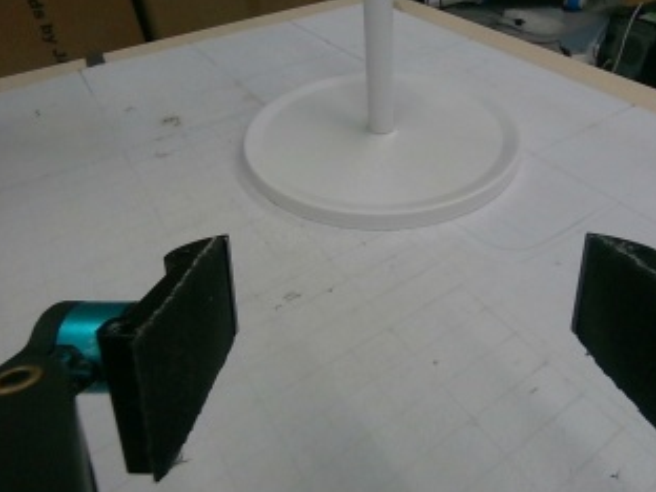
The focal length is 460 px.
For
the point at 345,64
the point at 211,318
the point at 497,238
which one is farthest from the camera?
the point at 345,64

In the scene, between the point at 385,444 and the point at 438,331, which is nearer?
the point at 385,444

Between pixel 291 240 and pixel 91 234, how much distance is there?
0.129 meters

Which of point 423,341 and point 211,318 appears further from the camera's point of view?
point 423,341

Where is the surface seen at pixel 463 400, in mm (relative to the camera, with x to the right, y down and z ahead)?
(59, 67, 194)

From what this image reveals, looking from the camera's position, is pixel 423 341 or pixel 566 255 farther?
pixel 566 255

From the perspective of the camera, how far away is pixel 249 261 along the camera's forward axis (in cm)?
26.9

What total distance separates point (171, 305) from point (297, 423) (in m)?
0.136

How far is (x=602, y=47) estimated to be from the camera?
4.818 feet

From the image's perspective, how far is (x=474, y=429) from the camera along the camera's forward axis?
0.184 m

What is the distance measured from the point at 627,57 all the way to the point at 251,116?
59.70 inches

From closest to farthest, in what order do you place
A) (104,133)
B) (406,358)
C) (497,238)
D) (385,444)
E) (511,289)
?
(385,444), (406,358), (511,289), (497,238), (104,133)

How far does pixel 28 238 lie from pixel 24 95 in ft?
0.798

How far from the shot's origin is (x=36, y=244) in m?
0.295

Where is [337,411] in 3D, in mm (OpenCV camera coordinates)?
(5, 71, 196)

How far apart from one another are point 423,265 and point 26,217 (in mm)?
265

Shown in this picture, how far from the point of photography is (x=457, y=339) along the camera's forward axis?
21.7 cm

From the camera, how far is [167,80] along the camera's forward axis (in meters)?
0.465

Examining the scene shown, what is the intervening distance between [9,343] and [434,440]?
0.213 metres

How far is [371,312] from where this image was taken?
0.234 meters

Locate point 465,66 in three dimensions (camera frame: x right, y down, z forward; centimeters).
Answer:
(13.9, -18.1, 44.9)

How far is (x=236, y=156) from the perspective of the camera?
0.354 metres

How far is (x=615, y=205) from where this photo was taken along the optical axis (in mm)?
279
